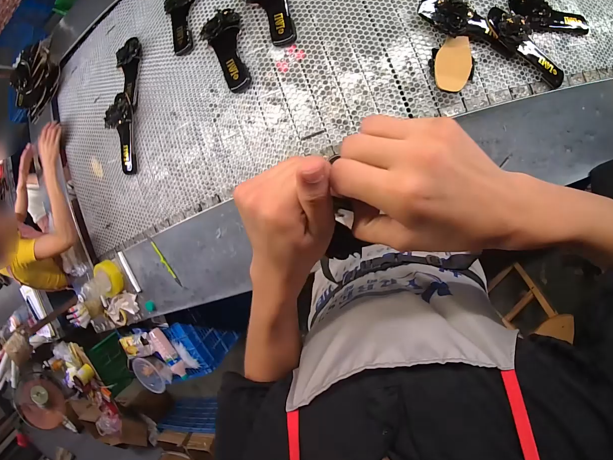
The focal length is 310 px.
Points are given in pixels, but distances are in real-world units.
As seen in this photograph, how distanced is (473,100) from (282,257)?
2.053 feet

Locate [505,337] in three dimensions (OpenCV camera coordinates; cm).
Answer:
(16.0, 9.1, 20.3)

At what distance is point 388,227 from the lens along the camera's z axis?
0.205m

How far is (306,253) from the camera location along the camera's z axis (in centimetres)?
23.0

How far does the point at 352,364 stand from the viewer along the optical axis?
0.708 ft

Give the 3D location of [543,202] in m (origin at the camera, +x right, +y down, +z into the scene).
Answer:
(0.172, -0.020, 0.176)

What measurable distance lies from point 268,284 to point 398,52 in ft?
2.046

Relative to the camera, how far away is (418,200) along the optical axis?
0.163 meters

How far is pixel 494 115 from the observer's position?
0.561 metres

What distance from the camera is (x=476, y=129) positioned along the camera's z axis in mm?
585

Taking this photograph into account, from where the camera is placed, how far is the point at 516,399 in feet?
0.478

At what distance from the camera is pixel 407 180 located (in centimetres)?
16.1

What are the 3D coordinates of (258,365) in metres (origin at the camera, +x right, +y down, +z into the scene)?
(-0.062, 0.163, 0.345)

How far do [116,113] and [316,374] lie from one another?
88.6 centimetres

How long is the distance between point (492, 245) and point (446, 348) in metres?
0.084

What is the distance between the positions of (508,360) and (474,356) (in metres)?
0.029

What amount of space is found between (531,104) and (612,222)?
49.6 centimetres

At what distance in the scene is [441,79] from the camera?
1.816 ft
